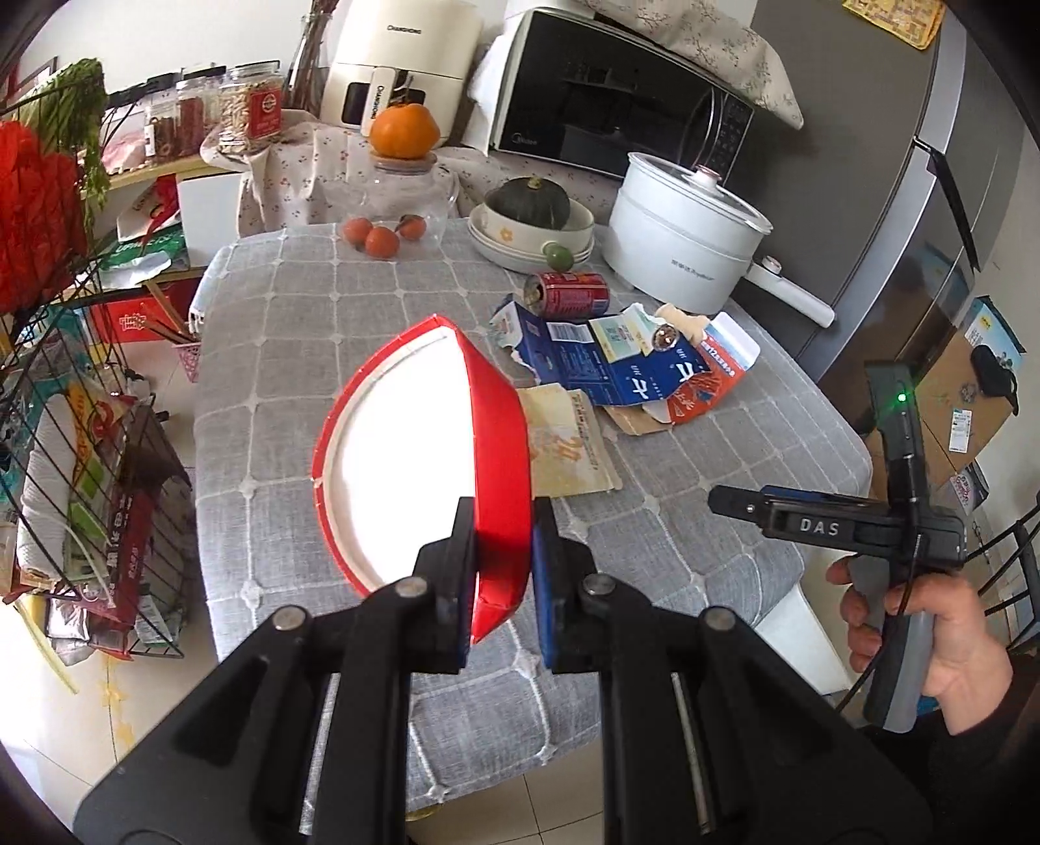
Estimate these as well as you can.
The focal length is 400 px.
Roughly how long would you say the red can is, in meters?

In the real world, the longest dimension of the red can is about 0.096 m.

